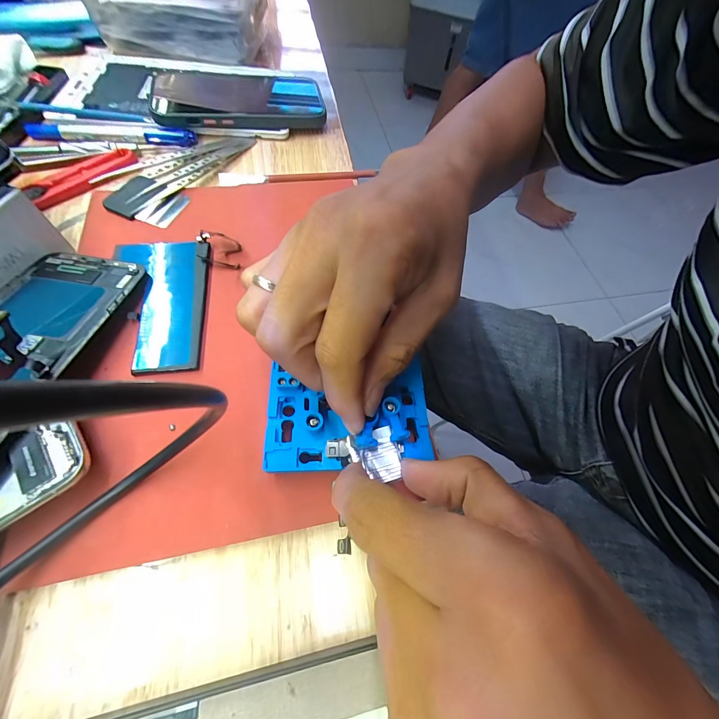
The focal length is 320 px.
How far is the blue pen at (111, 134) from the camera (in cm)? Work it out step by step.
Opposite edges: (25, 130), (196, 137)
True size across the view ≈ 14.0 cm
Size in pixels = √((196 − 25)² + (137 − 130)²) = 171 px
Depth = focal length × true size / size in pixels = 320 × 14.0 / 171 = 26.2 cm
